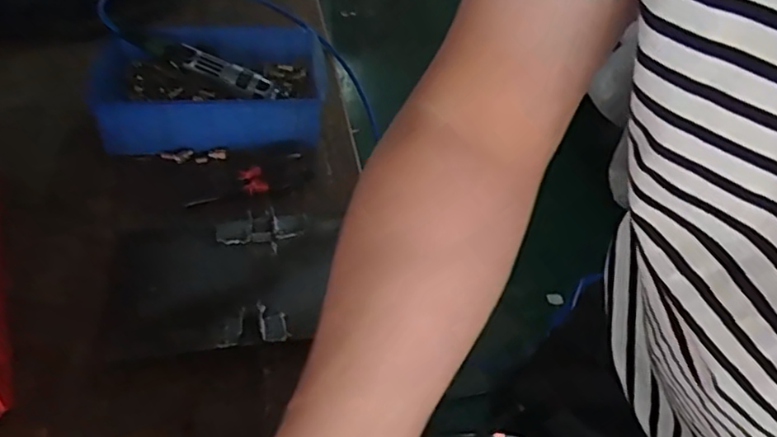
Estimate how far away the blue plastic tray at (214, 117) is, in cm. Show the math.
Edge pixels: (89, 96), (327, 83)
Physical span ~ 32.7 cm
Apparent span = sqrt((327 - 89)**2 + (96 - 83)**2) = 238 px
Focal length ~ 640 px
Depth = focal length * physical span / apparent span = 640 * 32.7 / 238 = 87.9 cm
